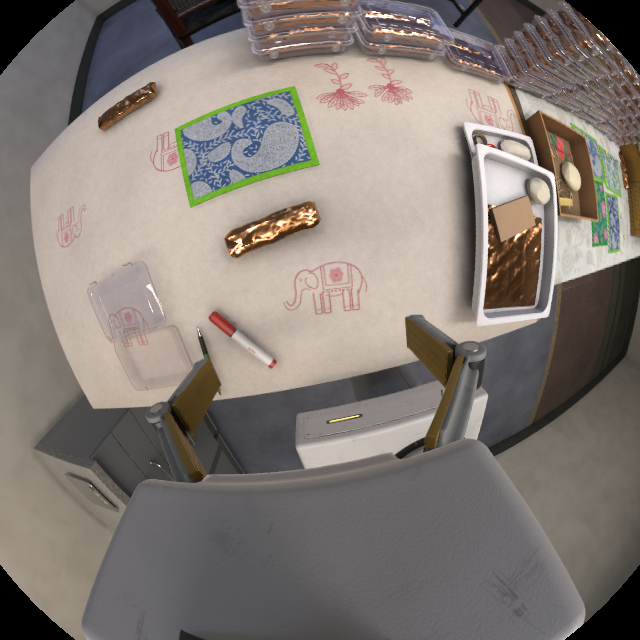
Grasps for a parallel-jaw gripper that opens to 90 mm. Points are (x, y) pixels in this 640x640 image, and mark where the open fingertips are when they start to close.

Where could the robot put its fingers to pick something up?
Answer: [[265, 209], [280, 248]]

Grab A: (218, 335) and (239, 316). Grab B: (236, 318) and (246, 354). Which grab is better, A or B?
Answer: A

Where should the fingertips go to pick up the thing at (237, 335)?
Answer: [[236, 346], [250, 331]]

